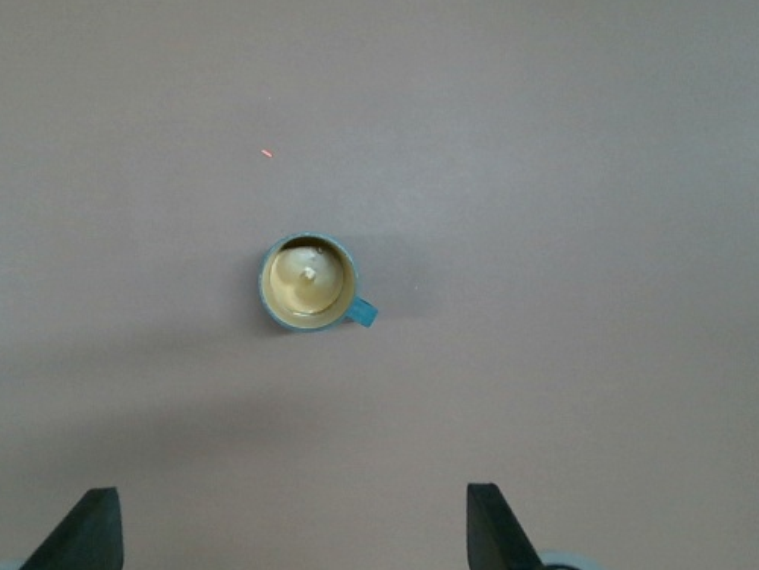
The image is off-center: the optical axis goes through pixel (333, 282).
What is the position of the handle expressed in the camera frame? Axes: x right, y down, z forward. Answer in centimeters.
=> (2.8, 2.8, 56.5)
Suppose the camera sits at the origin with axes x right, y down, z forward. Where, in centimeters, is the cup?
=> (-2.5, -0.3, 57.7)
